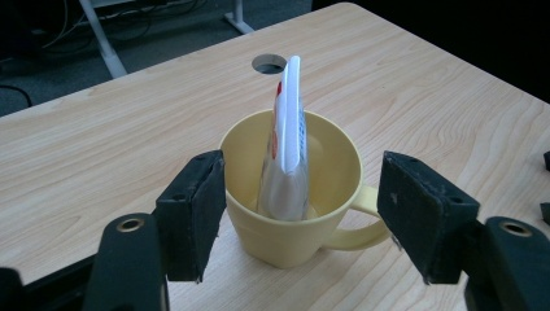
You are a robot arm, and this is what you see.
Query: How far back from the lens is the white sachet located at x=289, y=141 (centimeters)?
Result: Roughly 9.9 centimeters
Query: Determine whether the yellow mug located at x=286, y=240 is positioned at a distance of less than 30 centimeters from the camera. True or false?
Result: True
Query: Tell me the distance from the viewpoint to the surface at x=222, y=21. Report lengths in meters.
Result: Roughly 1.761 meters
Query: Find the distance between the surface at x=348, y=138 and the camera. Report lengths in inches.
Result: Roughly 7.0 inches
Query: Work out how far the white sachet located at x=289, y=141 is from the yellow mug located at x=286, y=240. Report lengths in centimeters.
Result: Roughly 7.8 centimeters
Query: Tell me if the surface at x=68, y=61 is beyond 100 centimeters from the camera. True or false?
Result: True
